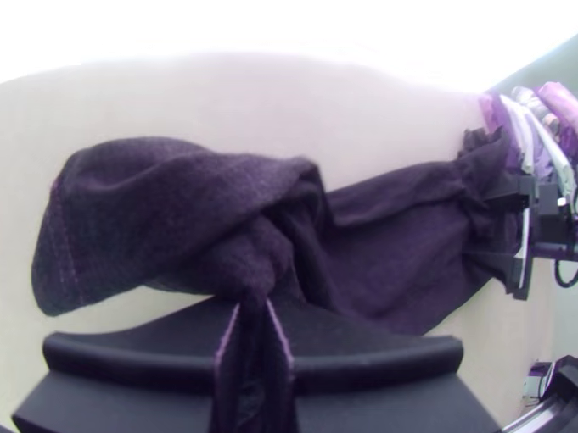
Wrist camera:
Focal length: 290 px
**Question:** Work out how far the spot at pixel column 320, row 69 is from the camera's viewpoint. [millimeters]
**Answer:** roughly 295 mm

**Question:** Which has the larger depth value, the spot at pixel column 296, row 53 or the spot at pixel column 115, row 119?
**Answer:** the spot at pixel column 296, row 53

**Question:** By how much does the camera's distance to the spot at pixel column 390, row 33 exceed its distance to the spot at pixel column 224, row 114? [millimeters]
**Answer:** roughly 172 mm

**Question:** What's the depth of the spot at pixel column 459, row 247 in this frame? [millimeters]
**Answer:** roughly 301 mm

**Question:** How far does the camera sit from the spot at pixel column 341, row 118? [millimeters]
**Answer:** roughly 287 mm

